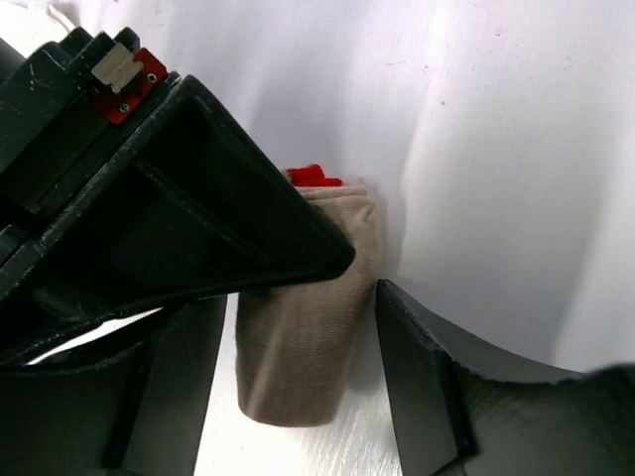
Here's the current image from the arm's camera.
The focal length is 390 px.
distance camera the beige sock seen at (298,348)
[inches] It's about 5.3 in away.
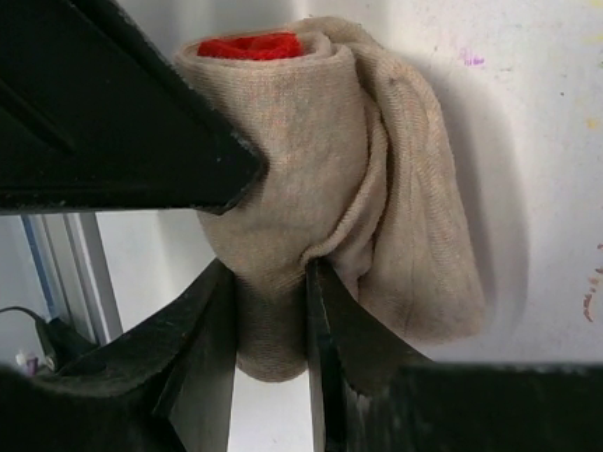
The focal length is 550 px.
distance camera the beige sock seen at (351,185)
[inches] It's about 4.8 in away.
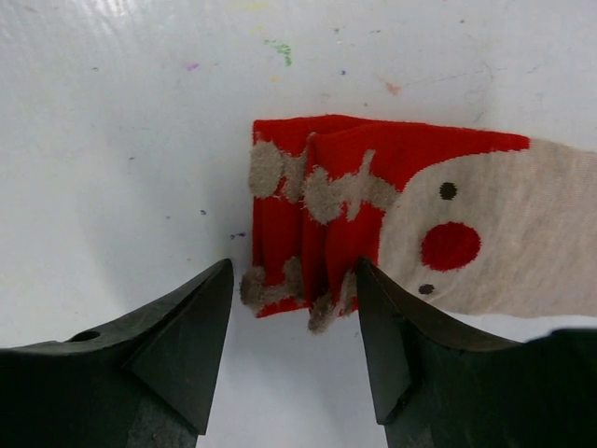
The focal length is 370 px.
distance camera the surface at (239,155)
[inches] It's about 5.2 in away.
